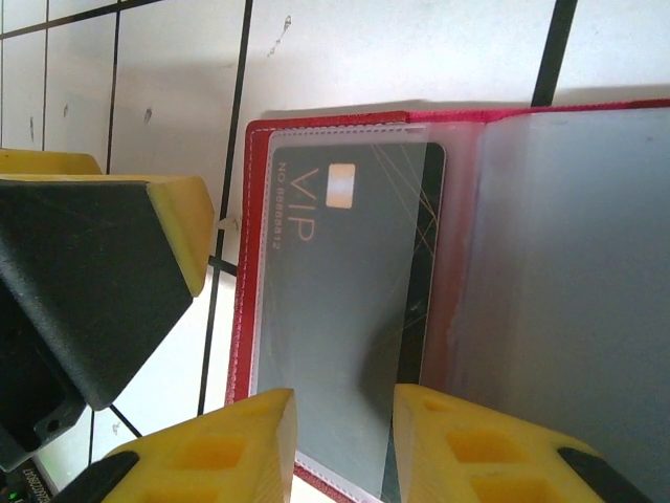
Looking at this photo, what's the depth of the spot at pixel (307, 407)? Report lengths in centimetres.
Roughly 11.5 cm.

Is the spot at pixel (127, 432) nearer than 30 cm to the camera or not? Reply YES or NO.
YES

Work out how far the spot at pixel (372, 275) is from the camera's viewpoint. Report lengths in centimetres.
The camera is 10.0 cm from the spot at pixel (372, 275).

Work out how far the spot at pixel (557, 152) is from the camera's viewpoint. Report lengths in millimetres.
Roughly 80 mm from the viewpoint.

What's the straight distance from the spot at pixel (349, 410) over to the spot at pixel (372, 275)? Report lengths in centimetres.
Approximately 3.6 cm.

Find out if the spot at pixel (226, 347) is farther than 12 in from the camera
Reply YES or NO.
NO

